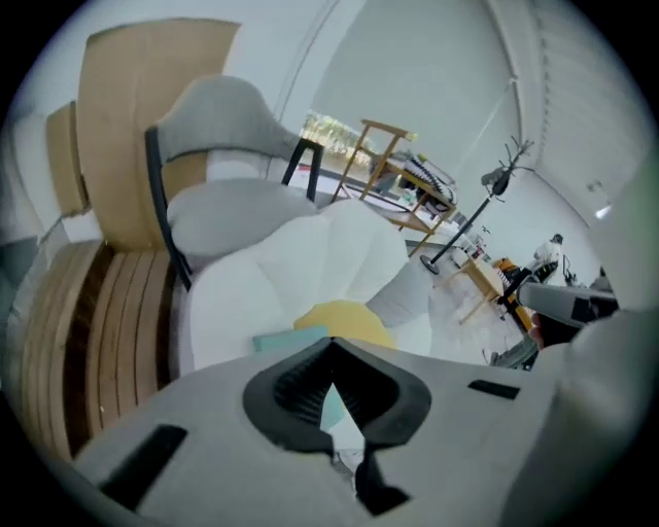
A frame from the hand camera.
Need the closer of point column 349, row 178 and point column 193, row 309 to the camera. point column 193, row 309
Need the closer of point column 377, row 151 and point column 390, row 179 to the camera. point column 377, row 151
Need the closer of point column 288, row 129 and point column 324, row 134 to the camera. point column 288, row 129
Less than 50 cm from the camera: is that where point column 222, row 244 is? yes
I'd like to know the distance between point column 349, row 178 and point column 377, row 151. 28.6 cm
